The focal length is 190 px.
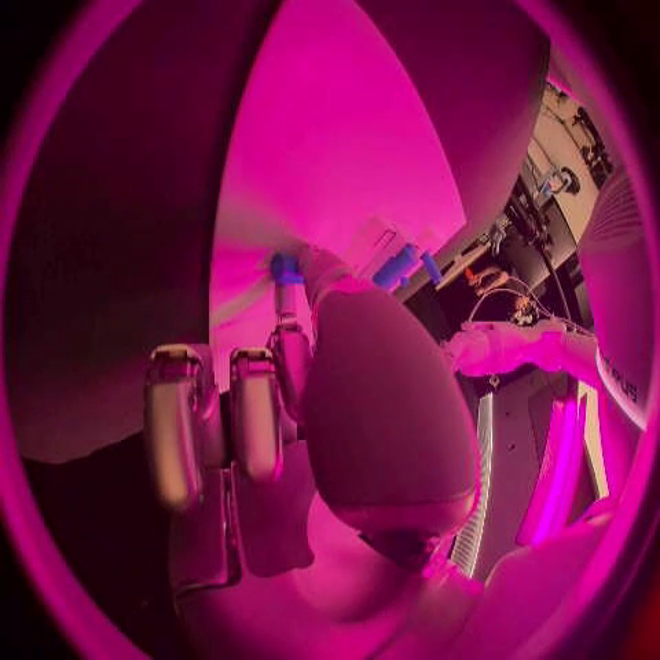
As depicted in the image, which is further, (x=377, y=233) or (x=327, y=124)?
(x=377, y=233)

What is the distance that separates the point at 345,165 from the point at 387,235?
2.71 inches

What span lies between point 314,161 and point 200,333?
4.96 inches

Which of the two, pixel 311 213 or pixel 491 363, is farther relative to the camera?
pixel 491 363

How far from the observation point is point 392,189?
0.363 feet

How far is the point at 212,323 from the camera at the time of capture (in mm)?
122

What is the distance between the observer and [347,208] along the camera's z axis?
0.352 feet

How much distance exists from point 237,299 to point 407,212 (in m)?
0.153

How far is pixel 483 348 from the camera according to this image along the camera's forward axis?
359 millimetres

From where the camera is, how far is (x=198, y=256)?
3.08 inches

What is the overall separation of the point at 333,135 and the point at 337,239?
0.068m

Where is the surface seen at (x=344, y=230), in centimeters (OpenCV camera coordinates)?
(1.3, -5.6, 12.4)

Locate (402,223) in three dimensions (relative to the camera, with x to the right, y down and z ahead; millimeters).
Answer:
(73, -81, 158)

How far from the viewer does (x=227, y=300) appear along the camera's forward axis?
4.46 inches

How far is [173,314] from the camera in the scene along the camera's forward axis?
9.4 cm

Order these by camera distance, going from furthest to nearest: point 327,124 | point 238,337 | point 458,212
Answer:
1. point 458,212
2. point 238,337
3. point 327,124

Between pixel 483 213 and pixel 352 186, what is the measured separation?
0.433 meters

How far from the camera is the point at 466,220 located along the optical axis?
27.0cm

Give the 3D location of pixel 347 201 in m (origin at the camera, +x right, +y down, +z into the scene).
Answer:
(0.013, -0.061, 0.102)

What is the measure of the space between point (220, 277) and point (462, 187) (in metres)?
0.250

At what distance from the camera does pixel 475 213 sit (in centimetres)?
26.8

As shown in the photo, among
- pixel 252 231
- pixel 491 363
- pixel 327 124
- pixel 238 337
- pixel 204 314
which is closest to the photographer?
pixel 327 124
